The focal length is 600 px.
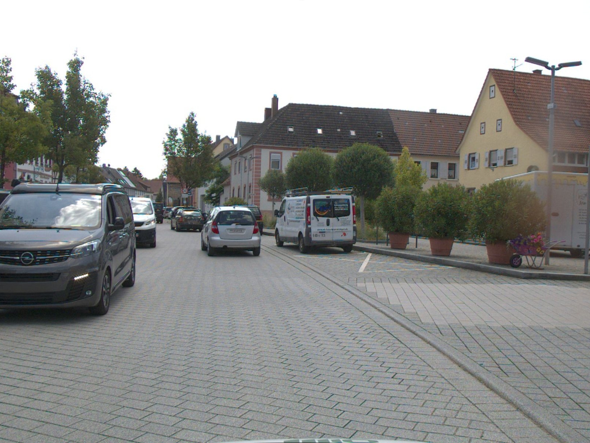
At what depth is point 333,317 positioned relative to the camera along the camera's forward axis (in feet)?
29.5

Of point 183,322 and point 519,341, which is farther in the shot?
point 183,322

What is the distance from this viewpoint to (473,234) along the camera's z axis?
15586 millimetres

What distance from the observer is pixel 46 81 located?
22.1 meters

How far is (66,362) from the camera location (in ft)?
20.8

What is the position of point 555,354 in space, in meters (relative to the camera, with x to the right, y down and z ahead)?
(2.92, 1.42, 6.64)

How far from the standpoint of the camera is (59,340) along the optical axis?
742 cm

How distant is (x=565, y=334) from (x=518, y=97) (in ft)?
143

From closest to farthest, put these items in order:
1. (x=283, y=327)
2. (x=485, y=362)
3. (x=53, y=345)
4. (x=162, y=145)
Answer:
(x=485, y=362), (x=53, y=345), (x=283, y=327), (x=162, y=145)

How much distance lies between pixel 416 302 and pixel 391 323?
1.88 meters

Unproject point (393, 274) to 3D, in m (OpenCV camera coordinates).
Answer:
(2.44, 1.24, 14.75)

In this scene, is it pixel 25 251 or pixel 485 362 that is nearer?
pixel 485 362

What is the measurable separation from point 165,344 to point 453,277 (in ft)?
28.0

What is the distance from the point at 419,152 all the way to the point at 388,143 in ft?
10.5

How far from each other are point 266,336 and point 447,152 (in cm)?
5603

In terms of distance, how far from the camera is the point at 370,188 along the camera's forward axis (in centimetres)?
2698

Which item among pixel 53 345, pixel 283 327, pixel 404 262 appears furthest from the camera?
pixel 404 262

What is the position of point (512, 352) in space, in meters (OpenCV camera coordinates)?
(2.47, 1.42, 6.75)

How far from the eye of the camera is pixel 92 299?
8813 millimetres

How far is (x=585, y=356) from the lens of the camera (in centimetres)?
658

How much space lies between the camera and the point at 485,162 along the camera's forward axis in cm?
4922

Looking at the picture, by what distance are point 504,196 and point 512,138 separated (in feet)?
109

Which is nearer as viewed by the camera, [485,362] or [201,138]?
[485,362]
